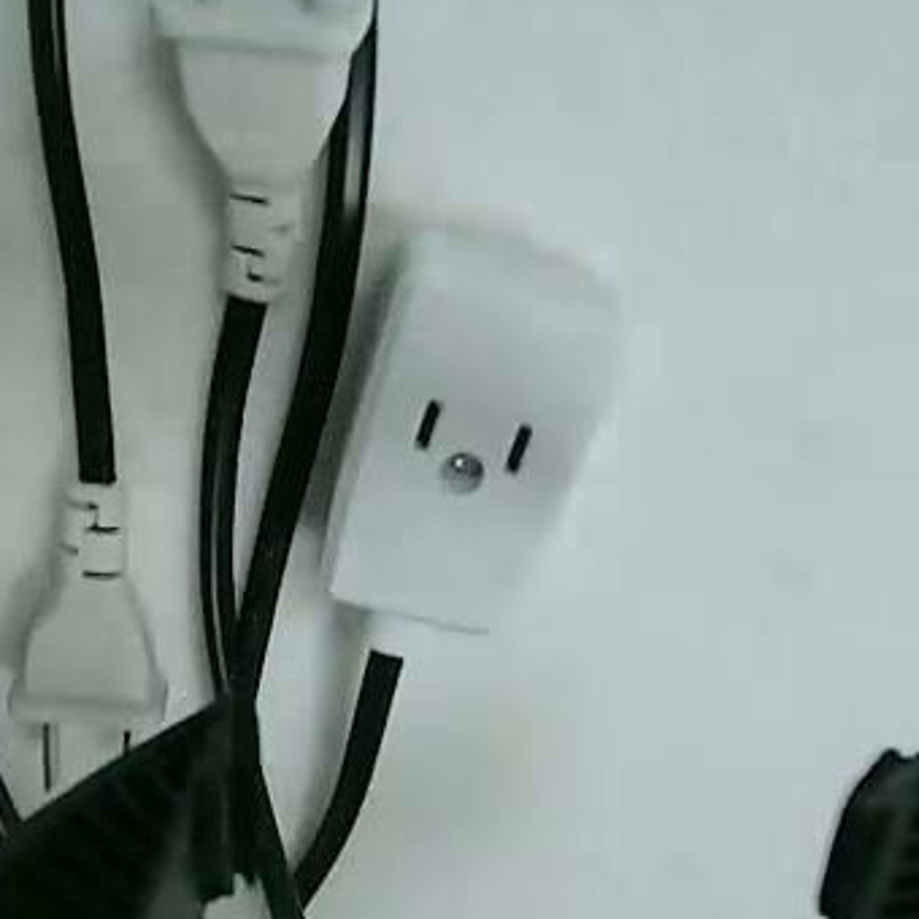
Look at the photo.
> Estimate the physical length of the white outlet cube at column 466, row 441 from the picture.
about 5.5 centimetres
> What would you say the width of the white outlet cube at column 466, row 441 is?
about 3.1 centimetres
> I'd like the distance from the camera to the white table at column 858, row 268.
about 16.5 centimetres
